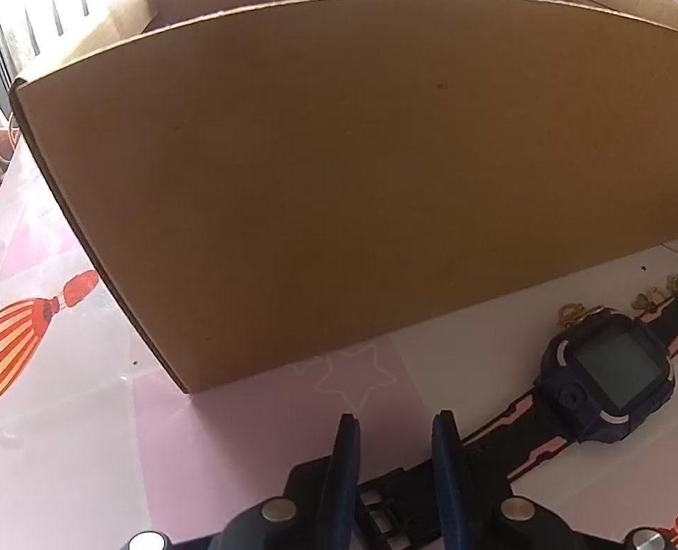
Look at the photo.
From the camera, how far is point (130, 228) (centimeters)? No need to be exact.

9 cm or so.

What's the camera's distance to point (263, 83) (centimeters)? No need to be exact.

I'd estimate 7 cm.

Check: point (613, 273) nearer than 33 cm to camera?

yes

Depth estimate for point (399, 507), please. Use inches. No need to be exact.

4 in from the camera.

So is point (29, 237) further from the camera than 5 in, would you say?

yes

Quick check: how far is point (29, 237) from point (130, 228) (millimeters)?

About 209 mm apart.

